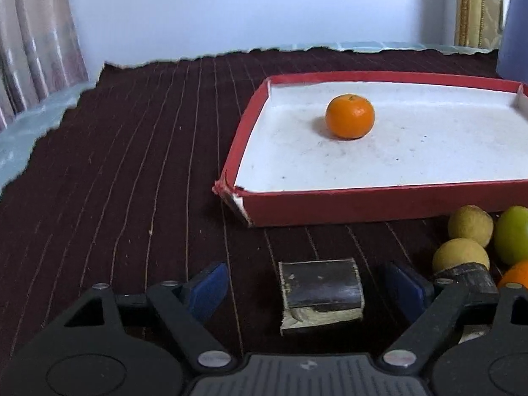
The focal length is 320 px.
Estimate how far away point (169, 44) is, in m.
0.822
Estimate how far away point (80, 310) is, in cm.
7.1
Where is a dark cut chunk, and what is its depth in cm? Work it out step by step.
Position in the image: (322, 291)
Edge pixels: (282, 298), (363, 294)
Size in the image = sqrt((363 - 282)**2 + (298 - 294)**2) = 81 px
Actual size ~ 3.1 cm
Depth = focal length * actual size / size in the image = 320 * 3.1 / 81 = 12.2 cm
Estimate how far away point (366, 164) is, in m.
0.238
